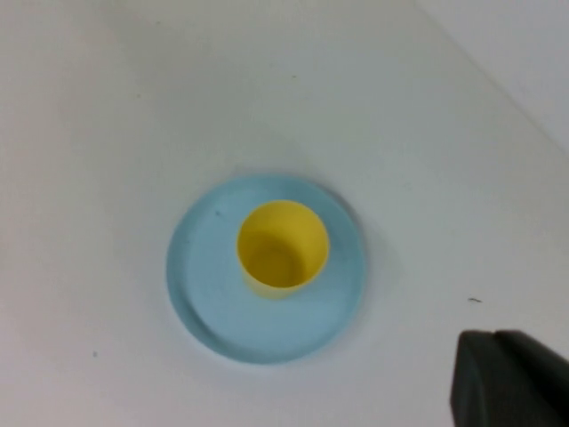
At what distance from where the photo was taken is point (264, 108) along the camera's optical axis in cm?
54.7

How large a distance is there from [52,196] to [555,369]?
0.480 metres

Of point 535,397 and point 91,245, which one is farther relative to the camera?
point 91,245

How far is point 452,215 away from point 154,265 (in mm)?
290

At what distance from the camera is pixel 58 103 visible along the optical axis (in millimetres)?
528

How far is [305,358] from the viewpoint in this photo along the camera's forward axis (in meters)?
0.474

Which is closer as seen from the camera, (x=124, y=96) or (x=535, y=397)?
(x=535, y=397)

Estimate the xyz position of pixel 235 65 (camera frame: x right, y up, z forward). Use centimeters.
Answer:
(-4.4, 16.1, 56.0)

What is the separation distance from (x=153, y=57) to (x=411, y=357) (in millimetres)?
388

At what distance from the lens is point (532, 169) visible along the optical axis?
1.828 feet

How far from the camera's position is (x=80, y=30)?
1.827 feet

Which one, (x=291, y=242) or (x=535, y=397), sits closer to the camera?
(x=535, y=397)

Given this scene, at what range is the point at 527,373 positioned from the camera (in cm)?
9.3

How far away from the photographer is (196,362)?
46.5 centimetres

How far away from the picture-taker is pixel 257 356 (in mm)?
466

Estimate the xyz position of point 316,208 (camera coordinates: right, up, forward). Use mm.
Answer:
(37, 11, 513)

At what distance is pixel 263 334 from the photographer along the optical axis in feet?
1.546

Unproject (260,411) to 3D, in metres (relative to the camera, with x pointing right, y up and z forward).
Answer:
(-0.014, -0.164, 0.460)

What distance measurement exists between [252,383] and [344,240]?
0.153 metres

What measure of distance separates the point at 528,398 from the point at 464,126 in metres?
0.519

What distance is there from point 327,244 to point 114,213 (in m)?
0.199
